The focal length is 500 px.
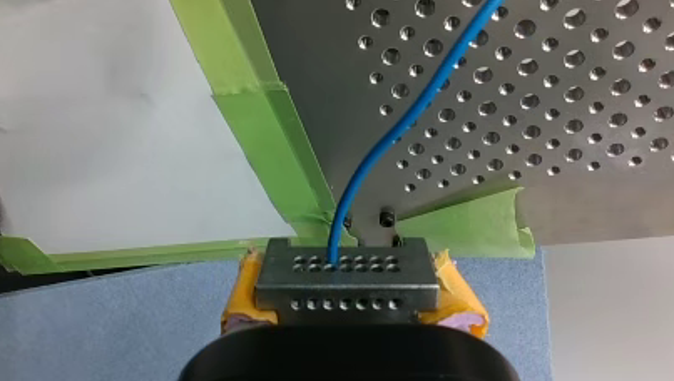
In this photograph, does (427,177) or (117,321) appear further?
(117,321)

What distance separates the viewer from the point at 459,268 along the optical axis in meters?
0.410

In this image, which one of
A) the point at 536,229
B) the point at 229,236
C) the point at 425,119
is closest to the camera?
the point at 425,119

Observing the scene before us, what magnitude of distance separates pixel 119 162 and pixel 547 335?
1.230 feet

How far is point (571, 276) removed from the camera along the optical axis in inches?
17.99

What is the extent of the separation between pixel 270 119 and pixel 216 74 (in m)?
0.038

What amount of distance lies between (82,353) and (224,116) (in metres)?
0.334

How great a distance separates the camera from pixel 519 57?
0.771ft

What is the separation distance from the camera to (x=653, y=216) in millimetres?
295

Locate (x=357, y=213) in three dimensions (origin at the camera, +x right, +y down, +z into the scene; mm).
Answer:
(13, 15, 333)

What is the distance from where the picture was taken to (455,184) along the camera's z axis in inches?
11.80

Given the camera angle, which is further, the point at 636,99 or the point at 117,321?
the point at 117,321

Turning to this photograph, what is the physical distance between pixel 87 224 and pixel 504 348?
0.372m

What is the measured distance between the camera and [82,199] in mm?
375

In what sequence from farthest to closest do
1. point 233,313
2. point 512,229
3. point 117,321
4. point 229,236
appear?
1. point 117,321
2. point 229,236
3. point 512,229
4. point 233,313

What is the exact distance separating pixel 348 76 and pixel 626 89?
0.132 meters

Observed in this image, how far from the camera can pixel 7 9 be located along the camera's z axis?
0.862 feet

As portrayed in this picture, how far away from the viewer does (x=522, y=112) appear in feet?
0.841

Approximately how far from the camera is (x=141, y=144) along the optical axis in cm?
32.0

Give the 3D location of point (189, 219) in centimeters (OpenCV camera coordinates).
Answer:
(-10.9, 2.2, 37.3)

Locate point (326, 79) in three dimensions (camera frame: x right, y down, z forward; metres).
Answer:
(-0.005, -0.057, 0.259)

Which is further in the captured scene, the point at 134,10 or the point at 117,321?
the point at 117,321

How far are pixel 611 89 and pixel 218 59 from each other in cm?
19.3
